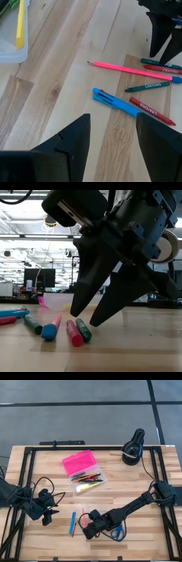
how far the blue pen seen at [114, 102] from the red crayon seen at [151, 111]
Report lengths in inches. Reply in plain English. The segment joining the blue pen seen at [114, 102] and the red crayon seen at [151, 111] has a length of 2.6 inches.
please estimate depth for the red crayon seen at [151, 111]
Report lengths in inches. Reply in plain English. From where the picture was taken, the red crayon seen at [151, 111] is about 10.7 inches away.
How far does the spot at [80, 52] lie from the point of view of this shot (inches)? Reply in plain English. The z-distance from the camera to the spot at [80, 52] is 11.7 inches.
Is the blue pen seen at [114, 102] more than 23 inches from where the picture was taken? no
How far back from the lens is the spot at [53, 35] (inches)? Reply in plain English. The distance from the camera to the spot at [53, 35] comes out to 11.9 inches.
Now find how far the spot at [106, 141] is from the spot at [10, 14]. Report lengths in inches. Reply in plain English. The distance from the spot at [10, 14] to the spot at [106, 141] is 11.0 inches.
